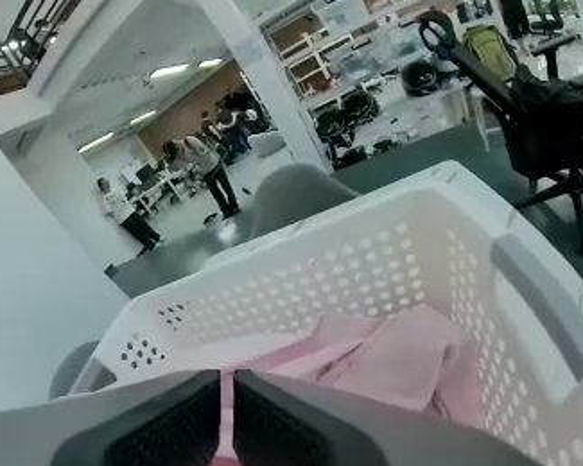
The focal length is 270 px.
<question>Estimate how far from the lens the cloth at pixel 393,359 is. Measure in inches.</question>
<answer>8.3 inches</answer>
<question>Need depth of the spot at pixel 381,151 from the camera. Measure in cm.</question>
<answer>264.6 centimeters</answer>
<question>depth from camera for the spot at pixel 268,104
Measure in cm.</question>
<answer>222.2 centimeters</answer>
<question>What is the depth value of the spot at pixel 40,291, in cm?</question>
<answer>81.8 centimeters</answer>
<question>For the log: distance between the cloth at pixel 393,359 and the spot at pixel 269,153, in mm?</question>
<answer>5577 millimeters</answer>
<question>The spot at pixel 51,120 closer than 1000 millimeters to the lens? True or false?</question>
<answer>false</answer>
